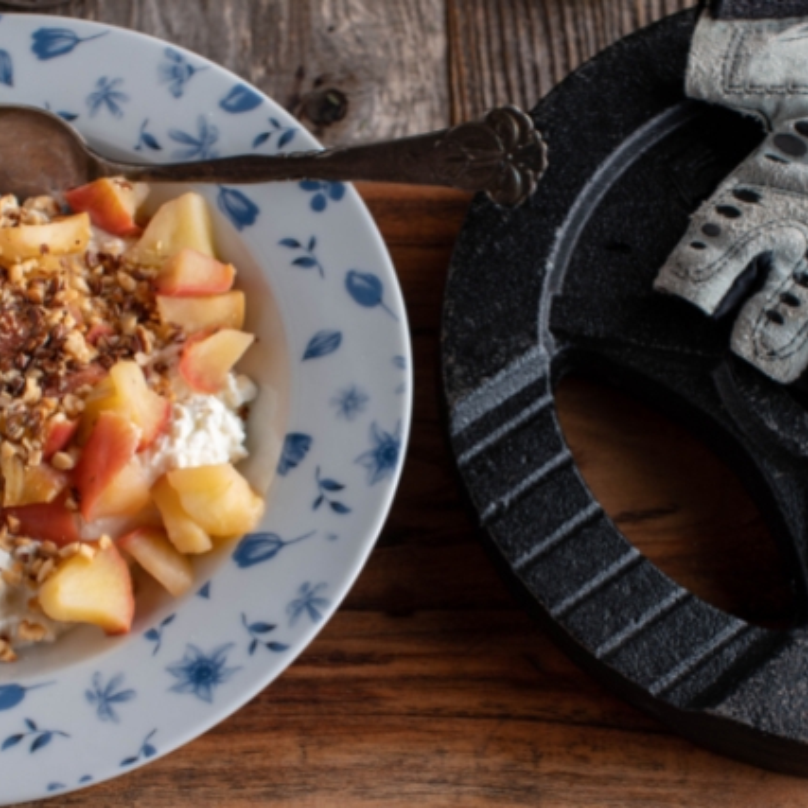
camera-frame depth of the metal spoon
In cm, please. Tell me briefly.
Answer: About 44.9cm from the camera.
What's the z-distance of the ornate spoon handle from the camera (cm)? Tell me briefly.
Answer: Somewhere near 43.7cm.
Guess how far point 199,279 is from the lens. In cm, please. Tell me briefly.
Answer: Looks like 43.5cm.
